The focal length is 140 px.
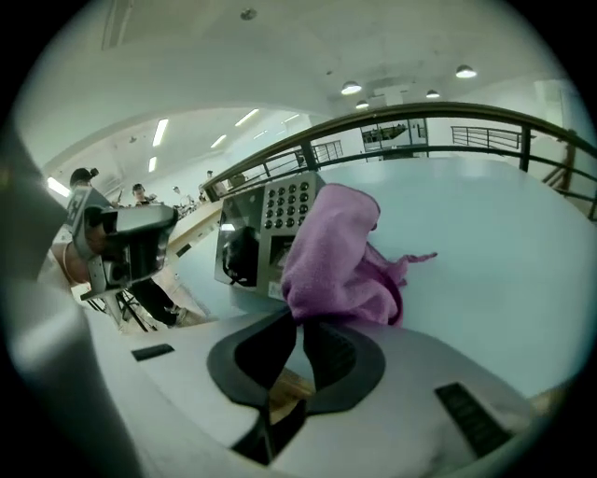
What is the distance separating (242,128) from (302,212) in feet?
22.522

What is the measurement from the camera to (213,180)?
1.430m

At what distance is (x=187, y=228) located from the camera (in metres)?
0.802

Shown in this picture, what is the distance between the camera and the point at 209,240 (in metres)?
0.421

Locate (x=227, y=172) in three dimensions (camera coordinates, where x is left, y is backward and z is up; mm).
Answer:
(727, -1265, 652)

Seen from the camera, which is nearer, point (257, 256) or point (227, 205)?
point (257, 256)

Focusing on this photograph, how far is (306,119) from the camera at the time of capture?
423.5 cm

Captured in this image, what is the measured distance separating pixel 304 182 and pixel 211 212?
1.053m

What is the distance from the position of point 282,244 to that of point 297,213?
0.115ft

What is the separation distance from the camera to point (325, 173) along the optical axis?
2.239 feet

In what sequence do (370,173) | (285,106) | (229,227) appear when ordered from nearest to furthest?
1. (229,227)
2. (370,173)
3. (285,106)

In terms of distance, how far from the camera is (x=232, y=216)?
7.68 inches

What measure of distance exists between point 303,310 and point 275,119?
627.9cm

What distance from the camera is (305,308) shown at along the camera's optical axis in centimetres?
9.6

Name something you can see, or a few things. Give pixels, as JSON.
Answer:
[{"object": "cloth", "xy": [334, 254]}]

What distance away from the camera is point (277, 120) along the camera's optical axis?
4.426 metres

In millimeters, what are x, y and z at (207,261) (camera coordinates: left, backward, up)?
(225, -309, -62)

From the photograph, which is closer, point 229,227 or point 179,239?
point 229,227
